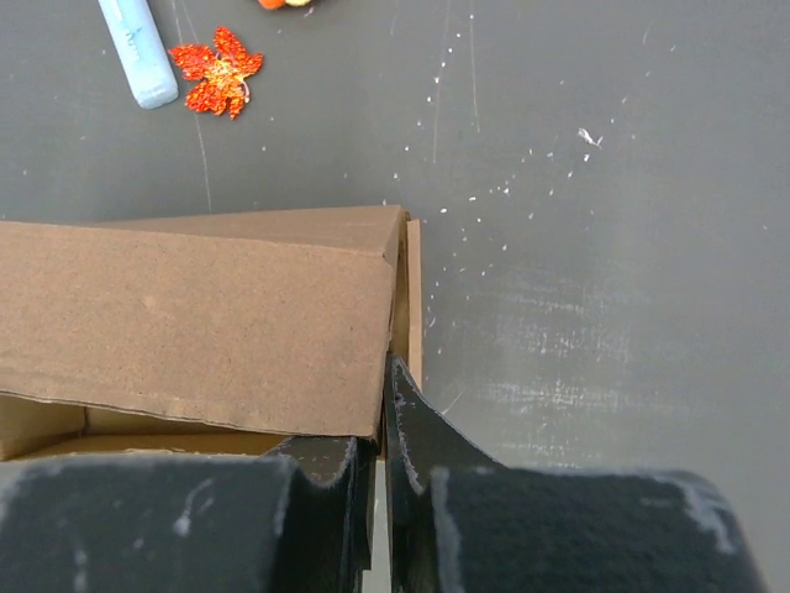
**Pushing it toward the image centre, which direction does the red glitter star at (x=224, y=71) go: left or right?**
right

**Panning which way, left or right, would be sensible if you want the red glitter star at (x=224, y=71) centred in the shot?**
left

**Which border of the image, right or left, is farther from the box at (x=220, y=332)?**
right

